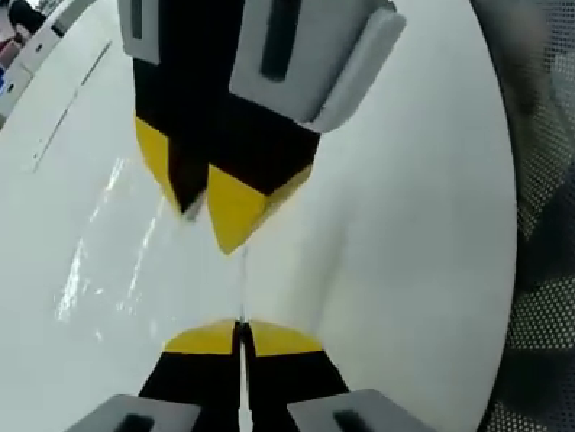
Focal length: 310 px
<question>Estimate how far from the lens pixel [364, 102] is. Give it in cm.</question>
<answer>19.8 centimeters</answer>
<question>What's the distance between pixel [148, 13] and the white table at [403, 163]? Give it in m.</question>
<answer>0.154 meters</answer>
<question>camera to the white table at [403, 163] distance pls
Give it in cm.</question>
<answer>17.3 centimeters</answer>
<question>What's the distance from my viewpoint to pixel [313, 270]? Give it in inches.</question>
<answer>6.7 inches</answer>
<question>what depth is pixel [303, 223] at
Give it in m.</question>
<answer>0.182 meters</answer>
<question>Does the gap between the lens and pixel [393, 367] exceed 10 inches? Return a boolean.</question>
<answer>false</answer>
